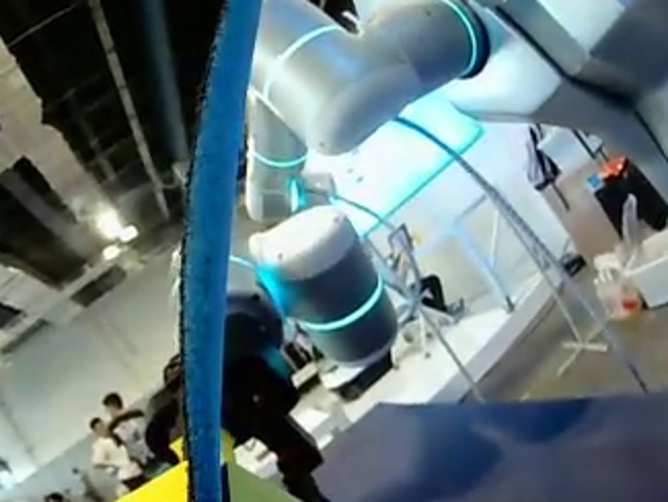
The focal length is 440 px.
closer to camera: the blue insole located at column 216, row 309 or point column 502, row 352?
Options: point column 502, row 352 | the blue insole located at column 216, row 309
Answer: the blue insole located at column 216, row 309
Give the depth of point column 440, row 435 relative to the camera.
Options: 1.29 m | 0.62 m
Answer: 0.62 m
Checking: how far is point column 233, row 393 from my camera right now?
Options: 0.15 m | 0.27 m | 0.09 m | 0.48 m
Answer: 0.27 m
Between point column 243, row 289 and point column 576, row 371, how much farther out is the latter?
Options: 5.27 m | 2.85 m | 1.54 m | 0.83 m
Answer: 1.54 m
